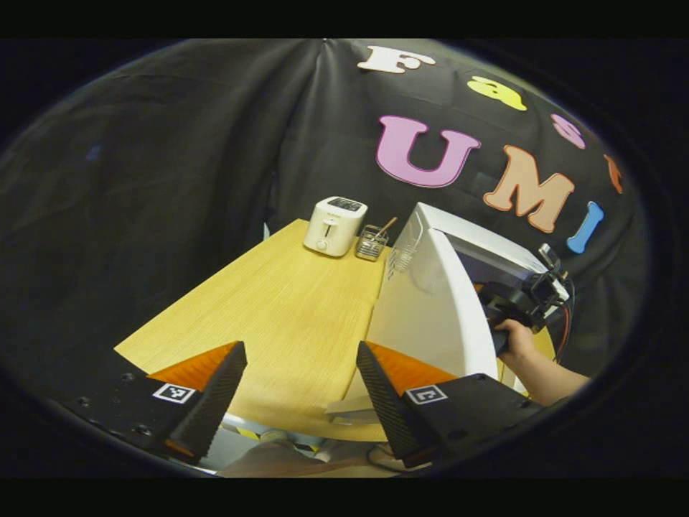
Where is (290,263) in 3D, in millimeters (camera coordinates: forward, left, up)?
(554, 133, -13)

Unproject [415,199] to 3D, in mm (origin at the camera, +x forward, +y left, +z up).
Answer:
(700, -238, 215)

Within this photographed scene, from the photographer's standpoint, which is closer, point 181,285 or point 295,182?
point 181,285

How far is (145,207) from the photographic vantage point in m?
0.350

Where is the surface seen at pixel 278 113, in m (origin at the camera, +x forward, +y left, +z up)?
(0.539, 0.172, 0.497)

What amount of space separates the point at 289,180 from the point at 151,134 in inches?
19.51

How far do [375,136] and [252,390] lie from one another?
77.3 centimetres

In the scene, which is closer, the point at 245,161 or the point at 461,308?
the point at 461,308

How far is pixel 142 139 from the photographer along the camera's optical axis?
258 millimetres

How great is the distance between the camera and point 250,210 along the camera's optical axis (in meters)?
0.721

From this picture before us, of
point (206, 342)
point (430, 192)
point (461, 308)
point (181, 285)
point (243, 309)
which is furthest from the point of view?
point (430, 192)

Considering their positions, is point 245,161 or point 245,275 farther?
point 245,161

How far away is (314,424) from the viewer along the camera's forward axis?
233 mm

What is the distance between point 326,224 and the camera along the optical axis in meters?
0.579

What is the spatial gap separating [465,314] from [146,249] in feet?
2.039

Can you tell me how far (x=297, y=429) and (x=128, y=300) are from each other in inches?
21.03

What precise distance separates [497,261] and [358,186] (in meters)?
0.523

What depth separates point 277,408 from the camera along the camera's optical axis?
0.238 metres

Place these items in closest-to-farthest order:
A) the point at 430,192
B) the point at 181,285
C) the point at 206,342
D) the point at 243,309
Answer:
the point at 206,342 < the point at 243,309 < the point at 181,285 < the point at 430,192

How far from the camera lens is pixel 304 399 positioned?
264 millimetres

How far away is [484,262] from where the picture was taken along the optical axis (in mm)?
348

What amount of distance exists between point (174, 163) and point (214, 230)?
0.921 ft

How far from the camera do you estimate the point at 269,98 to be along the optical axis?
483 mm
